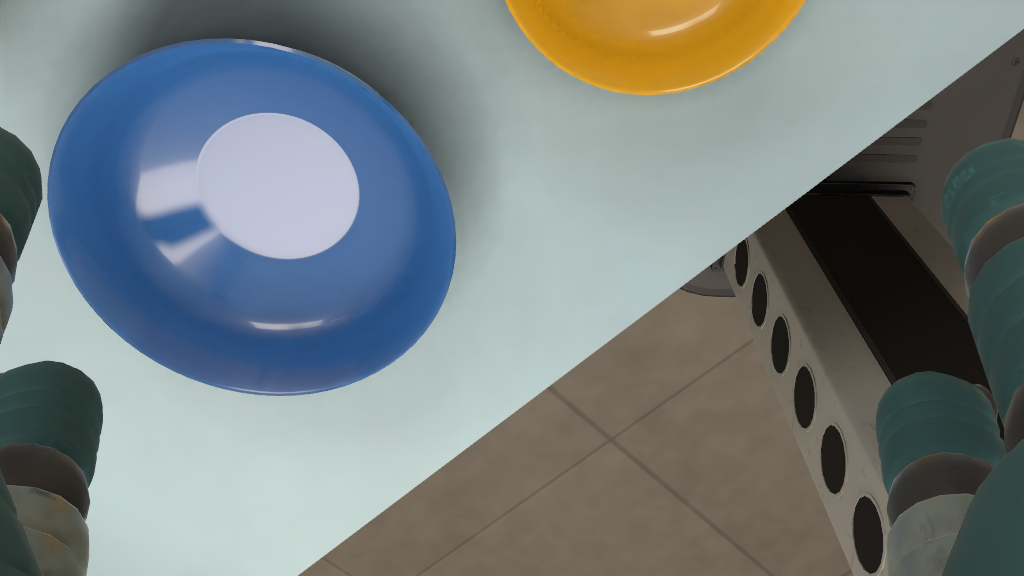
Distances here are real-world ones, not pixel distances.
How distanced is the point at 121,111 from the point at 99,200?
4.9cm

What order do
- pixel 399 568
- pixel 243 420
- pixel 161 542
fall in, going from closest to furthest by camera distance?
pixel 243 420 → pixel 161 542 → pixel 399 568

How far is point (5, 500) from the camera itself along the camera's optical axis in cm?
6.6

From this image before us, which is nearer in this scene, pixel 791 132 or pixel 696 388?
pixel 791 132

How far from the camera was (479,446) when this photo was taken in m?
1.63

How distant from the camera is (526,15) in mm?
393

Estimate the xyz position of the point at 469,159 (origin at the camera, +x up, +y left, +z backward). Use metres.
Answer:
(0.067, 0.022, -0.476)

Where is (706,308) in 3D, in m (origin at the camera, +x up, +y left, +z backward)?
(-0.033, -0.318, -1.483)

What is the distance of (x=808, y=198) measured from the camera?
1075mm

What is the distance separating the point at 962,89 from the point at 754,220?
27.11 inches

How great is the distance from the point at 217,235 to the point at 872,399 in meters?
0.54

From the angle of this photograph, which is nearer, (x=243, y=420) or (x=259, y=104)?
(x=259, y=104)

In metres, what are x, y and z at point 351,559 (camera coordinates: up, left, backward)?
(-0.532, 0.314, -1.777)

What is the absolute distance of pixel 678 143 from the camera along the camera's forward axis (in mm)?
473

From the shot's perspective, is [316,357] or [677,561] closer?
[316,357]

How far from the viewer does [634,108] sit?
0.46 metres

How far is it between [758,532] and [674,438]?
30.3 cm

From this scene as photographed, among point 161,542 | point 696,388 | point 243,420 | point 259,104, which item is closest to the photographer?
point 259,104

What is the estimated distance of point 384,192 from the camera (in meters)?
0.47

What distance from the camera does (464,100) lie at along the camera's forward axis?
45.9 centimetres

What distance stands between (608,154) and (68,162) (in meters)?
0.26

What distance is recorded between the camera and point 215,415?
1.847 feet

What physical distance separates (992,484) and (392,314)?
42.8cm
